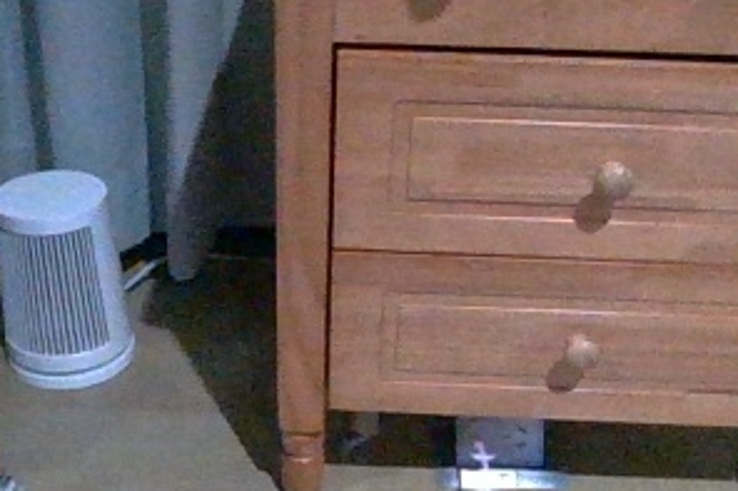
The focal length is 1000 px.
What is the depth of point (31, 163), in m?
1.01
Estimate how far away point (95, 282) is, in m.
0.99
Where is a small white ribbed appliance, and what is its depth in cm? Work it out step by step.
Position in the image: (66, 322)
Edge pixels: (40, 172), (77, 388)
Size in pixels = sqrt((77 - 40)^2 + (388 - 172)^2) = 219 px
Actual size ≈ 22.0 cm
Distance = focal length * actual size / size in pixels = 1000 * 22.0 / 219 = 100.5 cm
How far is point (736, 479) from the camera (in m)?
0.91
